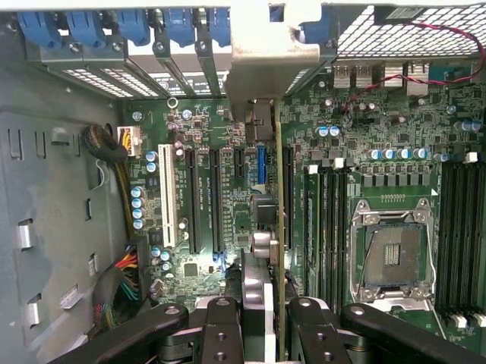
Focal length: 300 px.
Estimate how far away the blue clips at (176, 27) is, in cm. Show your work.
Actual size ≈ 1.2 cm
Opposite edges: (166, 28), (194, 26)
Apparent size = √((194 − 166)² + (28 − 26)²) = 28 px
Distance = focal length × actual size ÷ apparent size = 300 × 1.2 ÷ 28 = 12.9 cm
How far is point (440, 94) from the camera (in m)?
0.26
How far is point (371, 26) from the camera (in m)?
0.16
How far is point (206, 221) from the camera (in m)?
0.26
